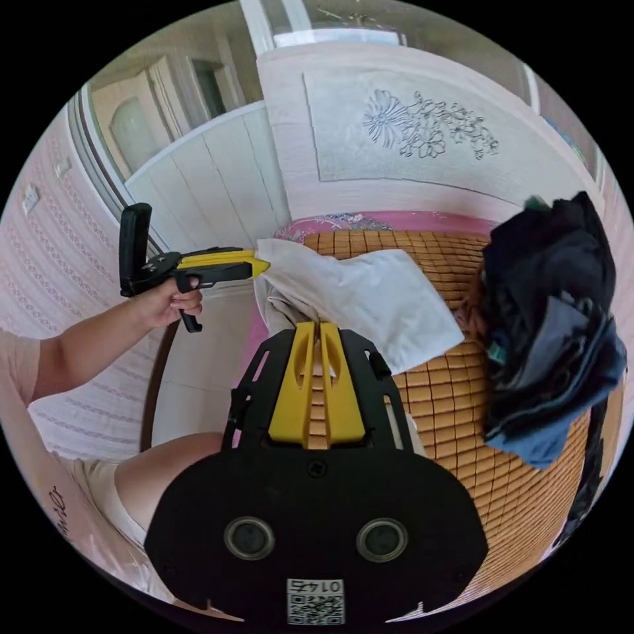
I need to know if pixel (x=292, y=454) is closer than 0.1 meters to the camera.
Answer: yes
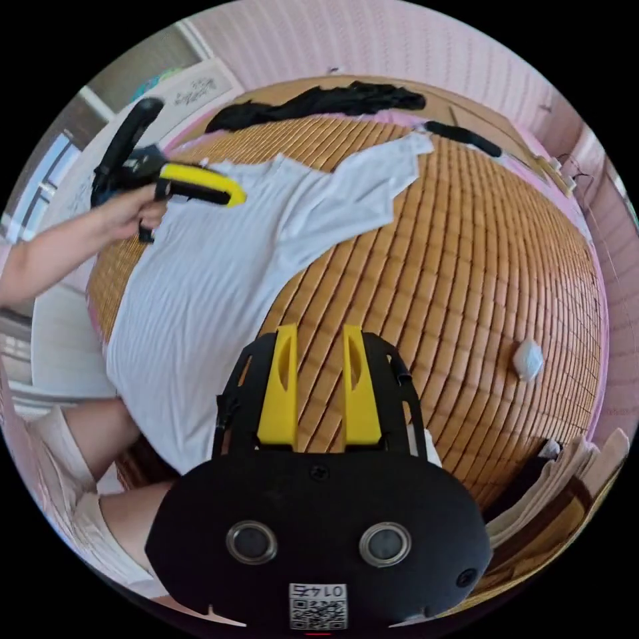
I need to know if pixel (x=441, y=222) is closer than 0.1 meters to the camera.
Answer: no
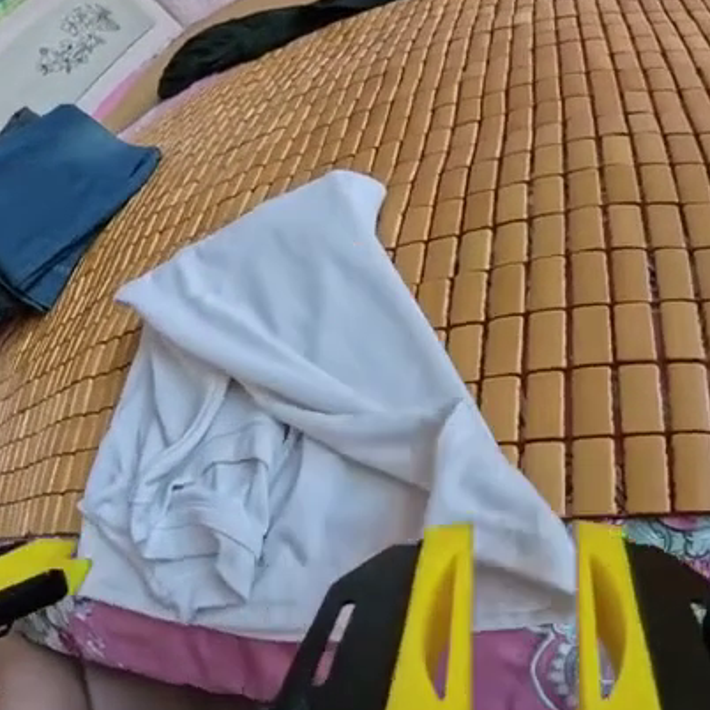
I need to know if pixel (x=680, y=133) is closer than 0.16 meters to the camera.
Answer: no
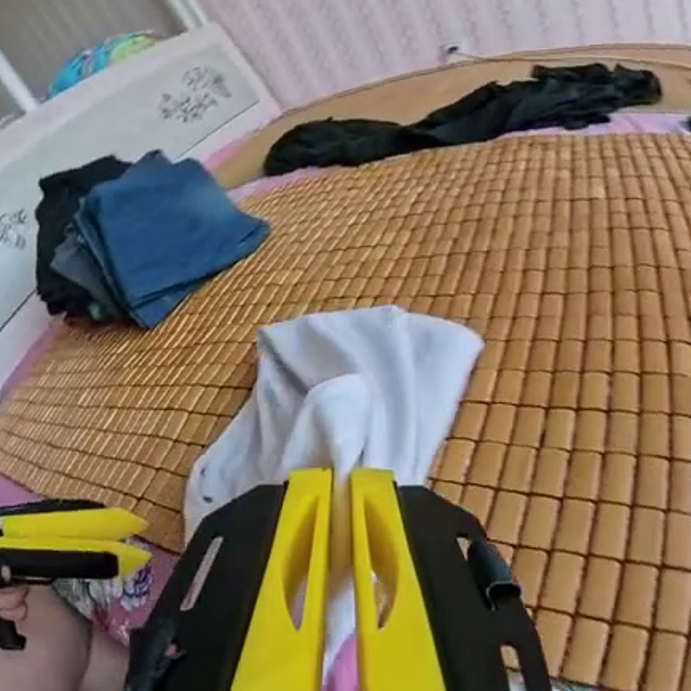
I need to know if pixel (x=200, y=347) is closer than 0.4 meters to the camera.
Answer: no
